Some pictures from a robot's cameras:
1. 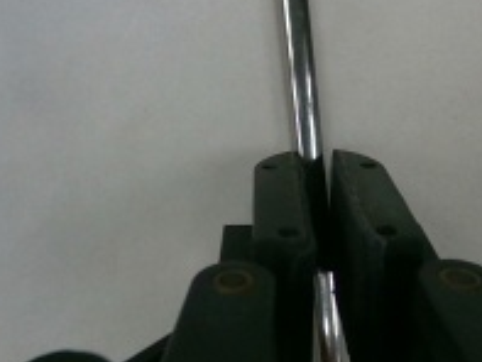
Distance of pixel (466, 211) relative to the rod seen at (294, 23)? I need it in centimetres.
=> 5.4 cm
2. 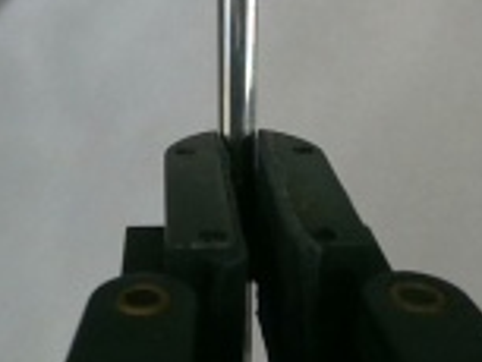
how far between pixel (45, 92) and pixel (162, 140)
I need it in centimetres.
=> 3.4 cm
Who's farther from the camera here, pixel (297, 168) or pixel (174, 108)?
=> pixel (174, 108)
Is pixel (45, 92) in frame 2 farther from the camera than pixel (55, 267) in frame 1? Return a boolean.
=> true
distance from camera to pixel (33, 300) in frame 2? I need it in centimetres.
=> 17.1 cm
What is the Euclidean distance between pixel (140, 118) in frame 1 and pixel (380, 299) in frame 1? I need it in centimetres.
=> 6.3 cm
